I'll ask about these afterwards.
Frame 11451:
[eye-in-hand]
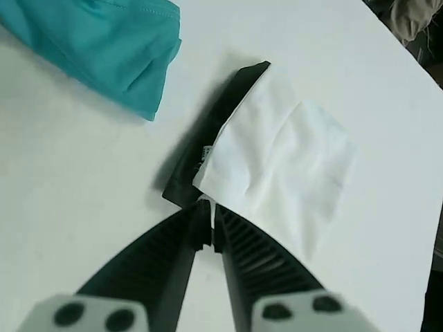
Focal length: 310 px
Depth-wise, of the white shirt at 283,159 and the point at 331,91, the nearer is the white shirt at 283,159.
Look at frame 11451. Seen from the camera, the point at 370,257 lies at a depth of 382 mm.
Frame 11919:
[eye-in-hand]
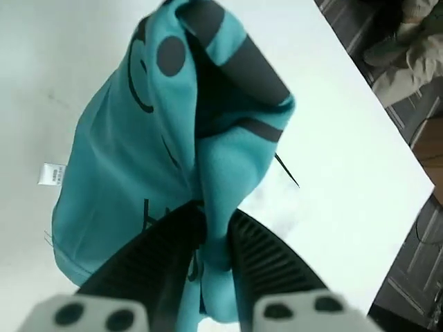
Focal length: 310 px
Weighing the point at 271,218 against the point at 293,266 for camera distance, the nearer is the point at 293,266.
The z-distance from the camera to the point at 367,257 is 469 mm.
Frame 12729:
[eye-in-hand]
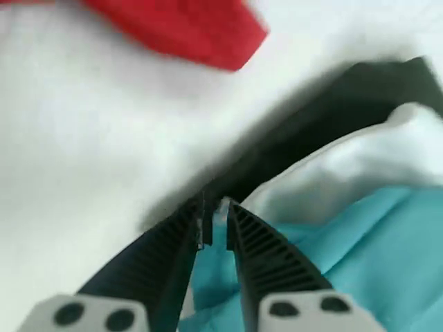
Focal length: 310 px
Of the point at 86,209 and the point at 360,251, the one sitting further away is the point at 86,209.
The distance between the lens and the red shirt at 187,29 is 140 mm.
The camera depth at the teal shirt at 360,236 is 122 mm.
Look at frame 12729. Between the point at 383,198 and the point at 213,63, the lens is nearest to the point at 383,198.
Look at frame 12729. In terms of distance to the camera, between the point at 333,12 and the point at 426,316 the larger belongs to the point at 333,12.
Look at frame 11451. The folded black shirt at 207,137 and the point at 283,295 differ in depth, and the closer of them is the point at 283,295.
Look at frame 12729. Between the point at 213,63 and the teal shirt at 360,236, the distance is 100 mm.
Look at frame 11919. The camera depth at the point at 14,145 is 254 mm.
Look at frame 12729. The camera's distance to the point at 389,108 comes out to 141 mm.
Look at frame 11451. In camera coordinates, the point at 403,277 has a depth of 409 mm.
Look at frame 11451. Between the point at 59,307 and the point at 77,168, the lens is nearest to the point at 59,307.
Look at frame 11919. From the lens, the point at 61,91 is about 269 mm away.
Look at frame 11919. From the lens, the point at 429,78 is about 1176 mm away.
